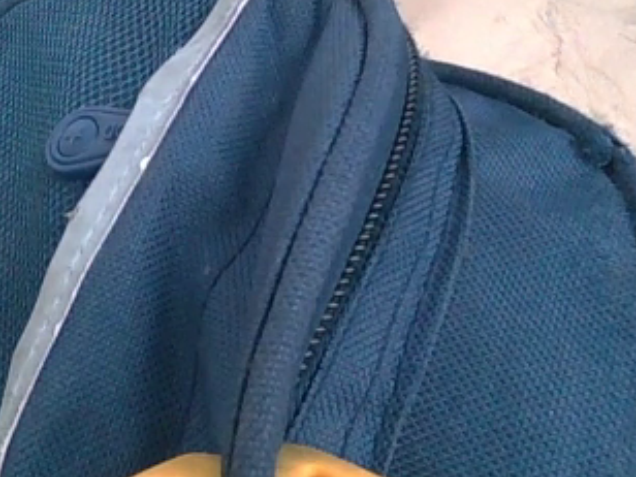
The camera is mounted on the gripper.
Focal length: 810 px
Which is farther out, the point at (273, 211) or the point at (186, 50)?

the point at (186, 50)

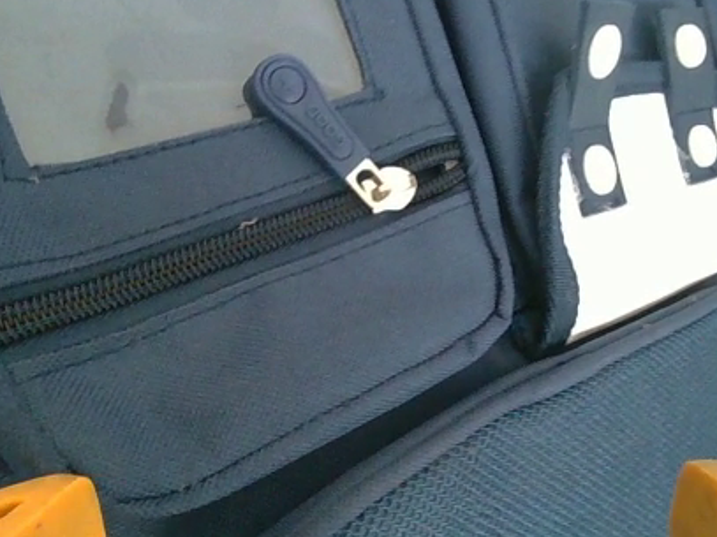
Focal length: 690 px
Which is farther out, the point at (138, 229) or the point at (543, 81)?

the point at (543, 81)

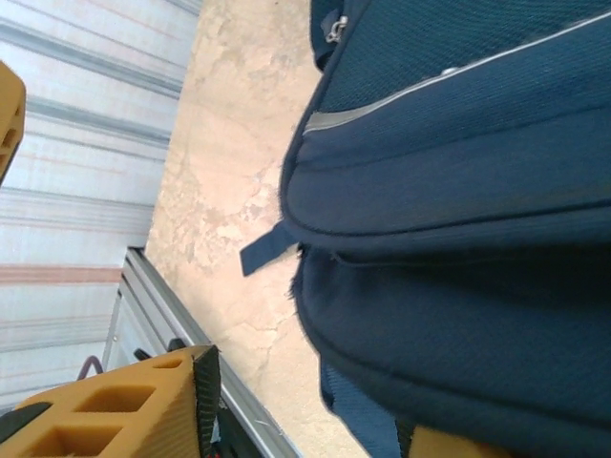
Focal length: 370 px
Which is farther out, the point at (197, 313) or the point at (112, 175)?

the point at (112, 175)

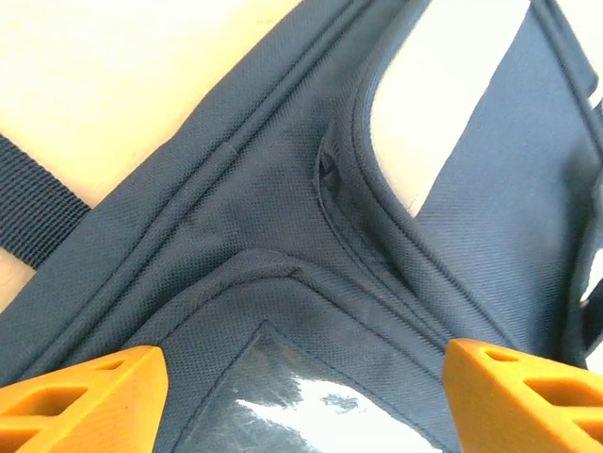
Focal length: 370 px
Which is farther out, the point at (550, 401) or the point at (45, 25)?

the point at (45, 25)

